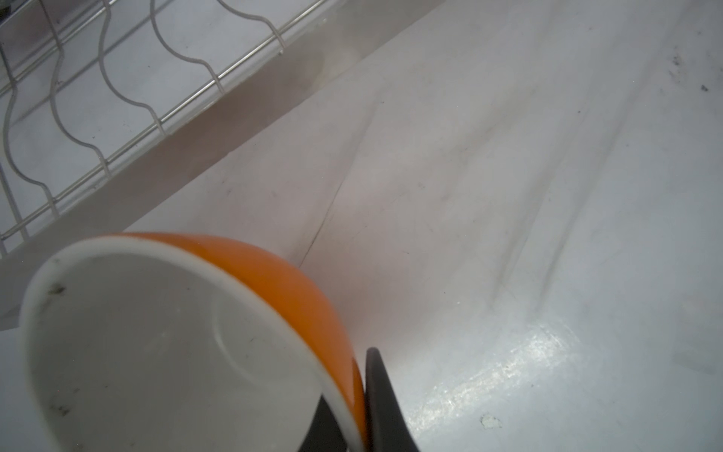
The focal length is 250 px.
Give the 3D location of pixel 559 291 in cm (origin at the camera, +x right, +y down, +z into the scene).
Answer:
(10.8, 3.6, 13.7)

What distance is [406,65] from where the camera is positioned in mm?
160

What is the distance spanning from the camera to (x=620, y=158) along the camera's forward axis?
5.42 inches

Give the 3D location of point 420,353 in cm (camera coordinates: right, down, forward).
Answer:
(3.6, 7.2, 14.5)

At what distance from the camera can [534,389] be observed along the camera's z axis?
13.5 cm

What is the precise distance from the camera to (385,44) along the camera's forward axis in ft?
0.534

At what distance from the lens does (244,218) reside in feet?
0.551

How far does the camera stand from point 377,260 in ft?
0.501

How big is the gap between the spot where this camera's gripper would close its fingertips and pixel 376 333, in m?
0.058

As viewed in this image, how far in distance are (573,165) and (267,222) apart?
0.182m

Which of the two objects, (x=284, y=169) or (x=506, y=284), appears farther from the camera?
(x=284, y=169)

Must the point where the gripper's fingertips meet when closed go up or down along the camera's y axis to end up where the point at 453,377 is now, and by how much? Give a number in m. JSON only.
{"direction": "down", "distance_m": 0.032}

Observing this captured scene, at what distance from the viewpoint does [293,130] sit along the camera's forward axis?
0.168 m

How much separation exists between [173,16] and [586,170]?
0.291 m

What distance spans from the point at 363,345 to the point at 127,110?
22.9cm

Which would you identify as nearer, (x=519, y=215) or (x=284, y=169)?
(x=519, y=215)

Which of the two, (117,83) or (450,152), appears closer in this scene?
(450,152)

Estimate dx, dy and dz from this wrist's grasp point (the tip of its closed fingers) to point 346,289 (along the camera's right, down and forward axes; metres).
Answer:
(-0.007, -0.011, 0.060)

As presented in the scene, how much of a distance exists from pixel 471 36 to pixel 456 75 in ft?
0.080

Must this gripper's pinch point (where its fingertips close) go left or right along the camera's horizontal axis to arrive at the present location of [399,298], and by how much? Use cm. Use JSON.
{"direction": "right", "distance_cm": 2.5}

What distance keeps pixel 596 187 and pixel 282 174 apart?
18.2 cm

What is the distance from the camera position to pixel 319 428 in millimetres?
61

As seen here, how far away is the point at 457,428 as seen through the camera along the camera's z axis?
0.455 ft

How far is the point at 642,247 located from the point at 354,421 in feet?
0.555

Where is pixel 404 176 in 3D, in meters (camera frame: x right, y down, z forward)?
(0.028, -0.025, 0.154)
